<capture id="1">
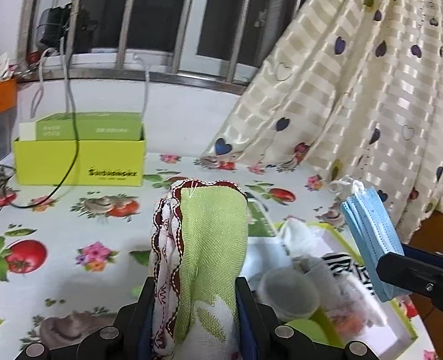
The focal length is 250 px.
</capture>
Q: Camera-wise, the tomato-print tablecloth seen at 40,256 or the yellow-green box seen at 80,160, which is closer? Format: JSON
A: {"estimate": "tomato-print tablecloth"}
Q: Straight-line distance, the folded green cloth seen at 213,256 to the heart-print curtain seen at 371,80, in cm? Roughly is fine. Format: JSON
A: {"estimate_cm": 77}
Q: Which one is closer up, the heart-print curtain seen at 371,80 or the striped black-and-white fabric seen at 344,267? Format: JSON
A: {"estimate": "striped black-and-white fabric"}
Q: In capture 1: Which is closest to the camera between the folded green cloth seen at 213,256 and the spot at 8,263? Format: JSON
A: {"estimate": "folded green cloth seen at 213,256"}
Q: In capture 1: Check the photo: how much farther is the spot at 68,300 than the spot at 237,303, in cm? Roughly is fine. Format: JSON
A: {"estimate_cm": 12}
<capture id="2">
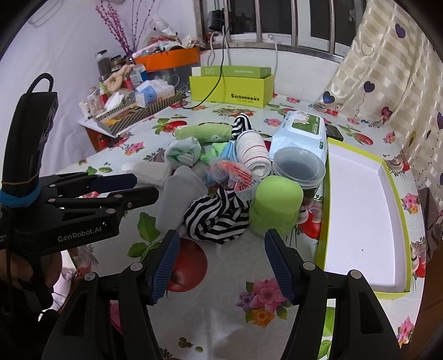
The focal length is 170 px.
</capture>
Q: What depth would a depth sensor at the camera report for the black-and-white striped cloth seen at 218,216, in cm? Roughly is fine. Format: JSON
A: {"estimate_cm": 18}
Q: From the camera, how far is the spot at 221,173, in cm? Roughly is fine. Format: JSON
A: {"estimate_cm": 20}
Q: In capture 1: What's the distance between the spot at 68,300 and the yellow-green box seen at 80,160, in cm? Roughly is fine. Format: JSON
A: {"estimate_cm": 28}
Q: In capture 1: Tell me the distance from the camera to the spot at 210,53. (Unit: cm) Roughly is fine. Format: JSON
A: {"estimate_cm": 65}
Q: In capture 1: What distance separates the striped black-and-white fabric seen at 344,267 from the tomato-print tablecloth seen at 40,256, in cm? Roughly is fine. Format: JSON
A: {"estimate_cm": 43}
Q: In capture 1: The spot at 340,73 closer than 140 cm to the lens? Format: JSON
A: {"estimate": true}
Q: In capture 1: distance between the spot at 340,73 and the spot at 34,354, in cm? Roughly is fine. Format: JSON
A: {"estimate_cm": 75}
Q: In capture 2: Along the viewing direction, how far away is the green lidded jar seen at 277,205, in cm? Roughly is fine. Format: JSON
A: {"estimate_cm": 15}
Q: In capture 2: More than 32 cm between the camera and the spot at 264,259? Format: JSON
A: {"estimate": false}
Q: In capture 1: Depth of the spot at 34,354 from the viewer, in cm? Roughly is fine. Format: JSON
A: {"estimate_cm": 5}
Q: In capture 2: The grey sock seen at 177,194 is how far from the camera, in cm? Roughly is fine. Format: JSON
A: {"estimate_cm": 19}
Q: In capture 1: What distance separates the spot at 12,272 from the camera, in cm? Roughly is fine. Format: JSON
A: {"estimate_cm": 22}
